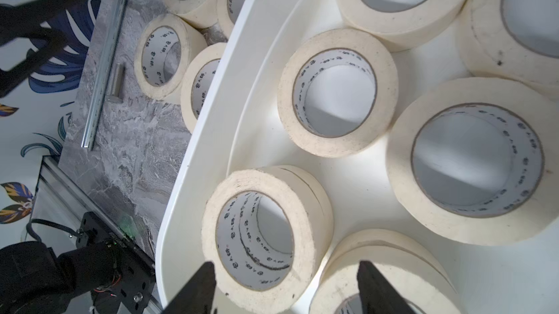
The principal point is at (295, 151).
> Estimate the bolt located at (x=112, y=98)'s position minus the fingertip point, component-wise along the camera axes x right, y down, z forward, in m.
[-0.308, -0.131, 0.298]
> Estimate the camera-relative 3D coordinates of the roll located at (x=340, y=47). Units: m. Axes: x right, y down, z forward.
[0.050, -0.090, 0.217]
